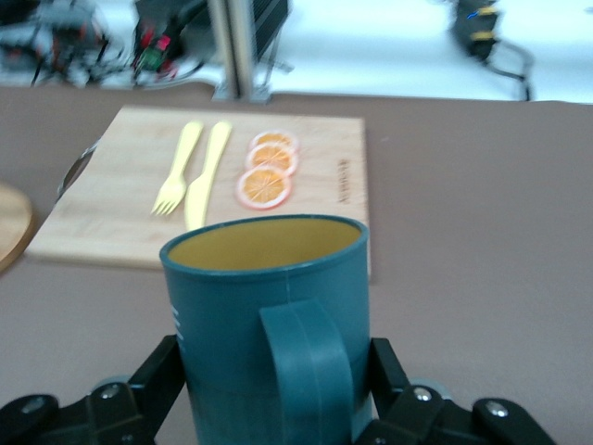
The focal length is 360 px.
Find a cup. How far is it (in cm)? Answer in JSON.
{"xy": [269, 291], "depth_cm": 10.8}
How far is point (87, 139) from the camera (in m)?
0.47
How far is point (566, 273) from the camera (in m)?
0.34
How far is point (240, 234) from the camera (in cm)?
16.9
